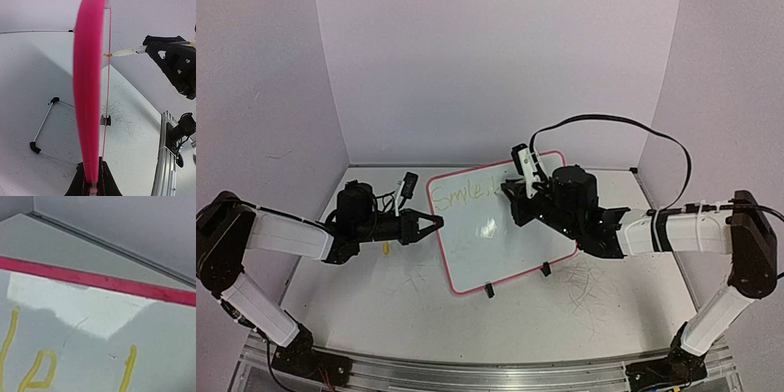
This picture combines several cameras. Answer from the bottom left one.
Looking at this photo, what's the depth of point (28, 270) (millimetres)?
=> About 150 mm
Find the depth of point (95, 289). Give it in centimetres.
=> About 14.3 cm
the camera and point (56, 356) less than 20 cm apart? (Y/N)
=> Y
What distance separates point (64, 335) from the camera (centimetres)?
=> About 14.7 cm
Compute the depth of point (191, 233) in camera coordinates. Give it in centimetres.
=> About 58.4 cm
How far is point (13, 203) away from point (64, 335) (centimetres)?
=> About 73.4 cm
